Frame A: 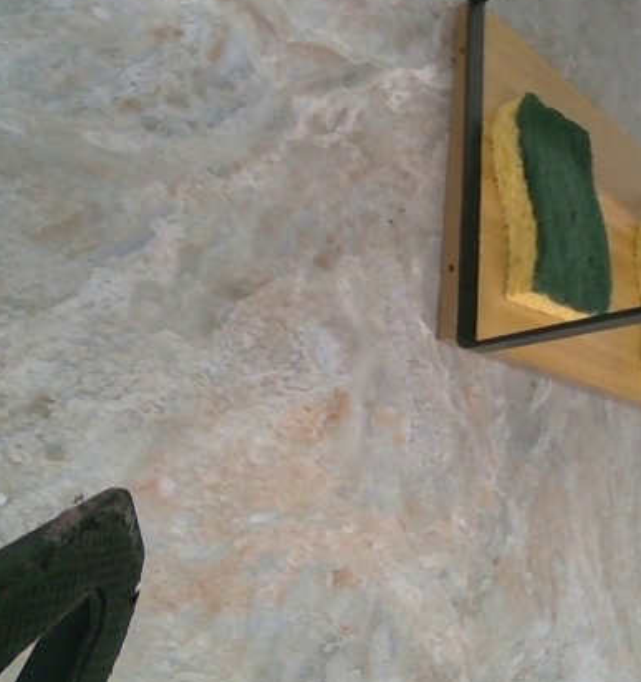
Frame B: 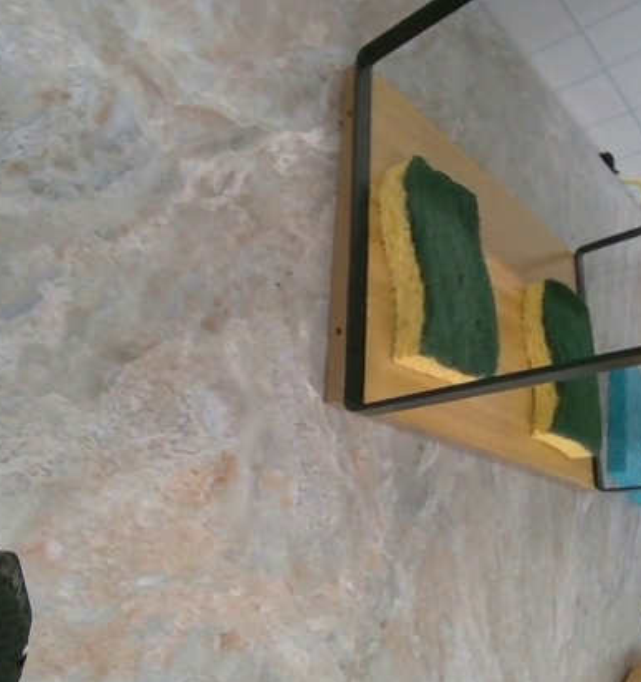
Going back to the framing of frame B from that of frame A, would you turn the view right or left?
Right
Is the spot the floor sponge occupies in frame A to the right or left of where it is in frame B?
Right
